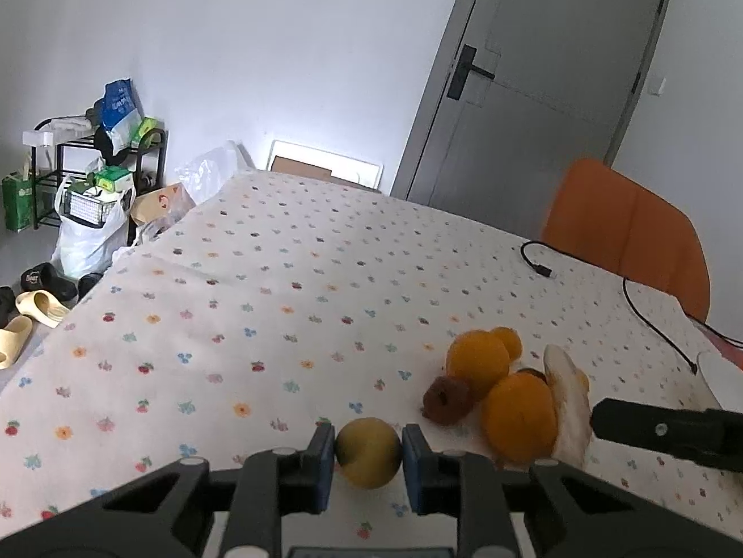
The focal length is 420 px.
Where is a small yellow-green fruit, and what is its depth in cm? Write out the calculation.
Position in the image: (367, 453)
Endpoints: (366, 417), (370, 489)
Size in the image = sqrt((370 - 366)**2 + (489 - 417)**2) = 72 px
Real size ~ 2.4 cm
Depth = focal length * real size / size in the image = 420 * 2.4 / 72 = 14.0 cm
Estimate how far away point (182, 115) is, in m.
1.468
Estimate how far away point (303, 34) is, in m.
1.314
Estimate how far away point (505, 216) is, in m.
1.716
